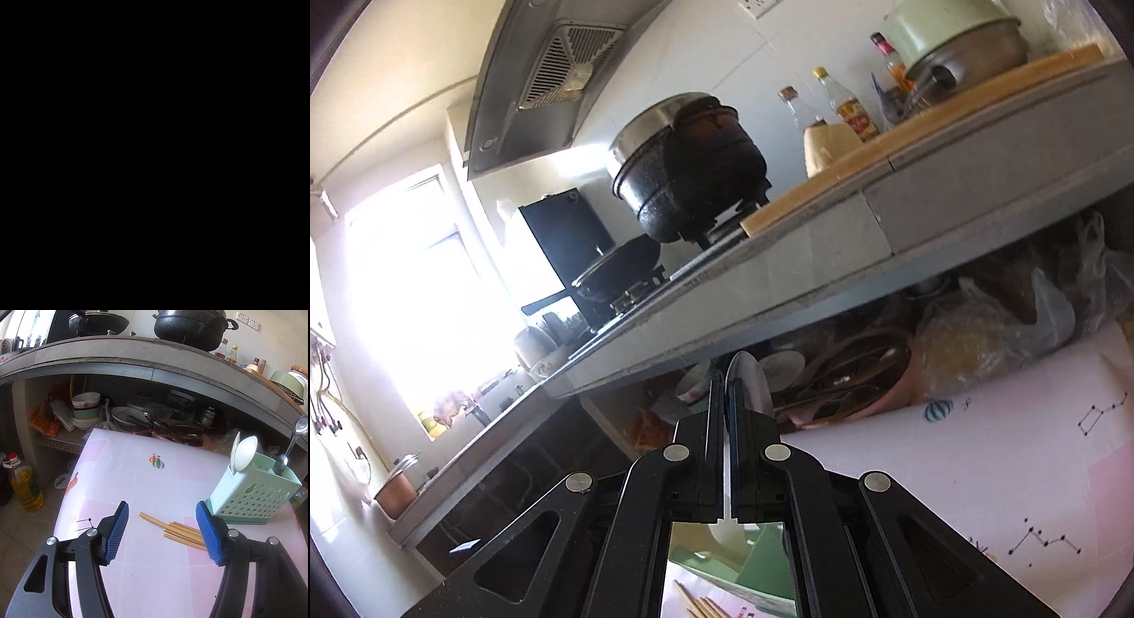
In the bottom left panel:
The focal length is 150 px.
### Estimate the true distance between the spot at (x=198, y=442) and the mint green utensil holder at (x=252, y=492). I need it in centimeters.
About 45.5 cm, straight-line.

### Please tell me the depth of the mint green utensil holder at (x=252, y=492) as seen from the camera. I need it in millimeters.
199 mm, roughly.

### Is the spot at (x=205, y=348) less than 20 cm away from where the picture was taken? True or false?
false

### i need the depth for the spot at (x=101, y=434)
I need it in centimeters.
Looks like 40.9 cm.

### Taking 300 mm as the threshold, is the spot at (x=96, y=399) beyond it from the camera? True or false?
true

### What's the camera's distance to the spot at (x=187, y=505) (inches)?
10.8 in.

